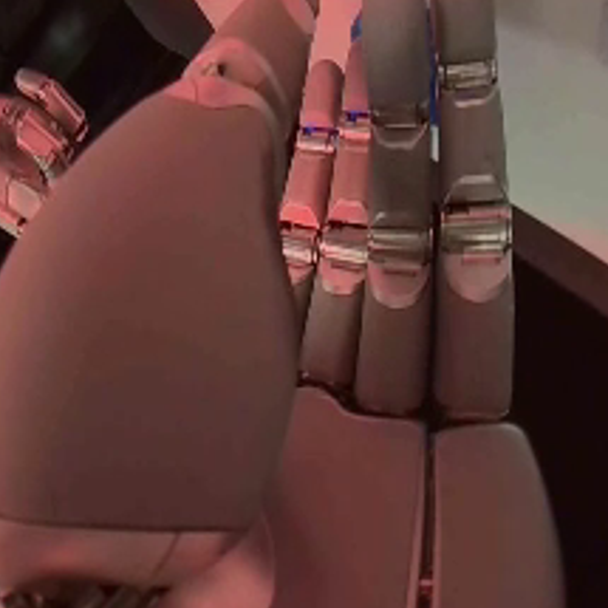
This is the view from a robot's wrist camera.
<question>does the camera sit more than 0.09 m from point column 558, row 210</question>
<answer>Yes.</answer>
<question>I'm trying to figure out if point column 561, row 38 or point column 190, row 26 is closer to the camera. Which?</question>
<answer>It's point column 561, row 38.</answer>
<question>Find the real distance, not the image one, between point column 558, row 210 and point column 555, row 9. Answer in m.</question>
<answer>Approximately 0.101 m.</answer>
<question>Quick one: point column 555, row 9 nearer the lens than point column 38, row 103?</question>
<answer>Yes.</answer>
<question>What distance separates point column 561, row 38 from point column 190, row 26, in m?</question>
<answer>Approximately 0.410 m.</answer>
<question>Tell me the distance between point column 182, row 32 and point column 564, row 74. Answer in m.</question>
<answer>About 0.464 m, straight-line.</answer>
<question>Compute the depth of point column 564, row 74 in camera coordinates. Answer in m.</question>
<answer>0.116 m from the camera.</answer>
